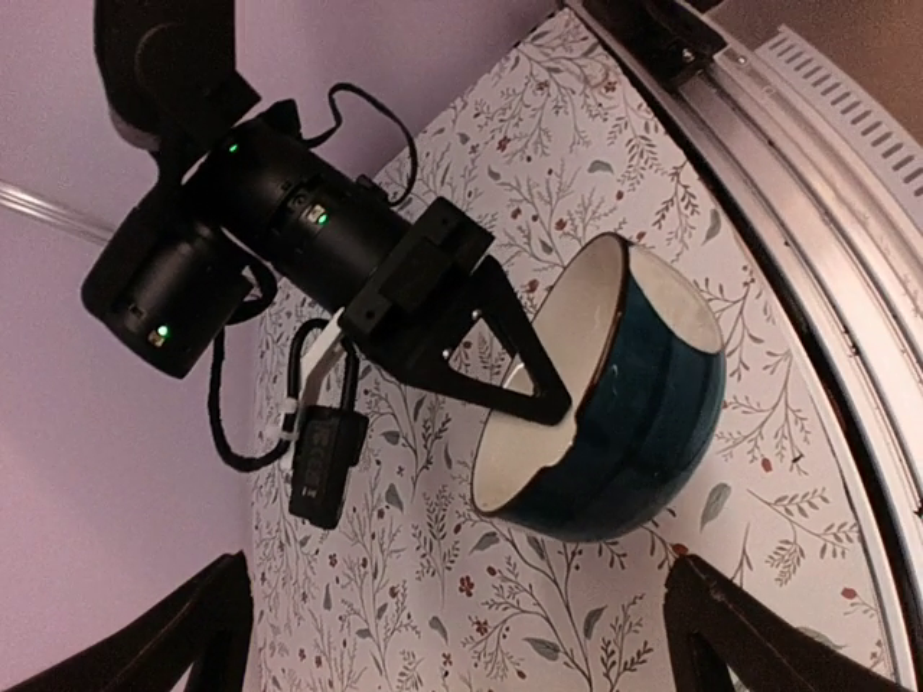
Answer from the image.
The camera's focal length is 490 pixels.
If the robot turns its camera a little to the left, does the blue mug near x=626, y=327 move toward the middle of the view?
no
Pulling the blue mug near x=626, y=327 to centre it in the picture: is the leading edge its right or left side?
left
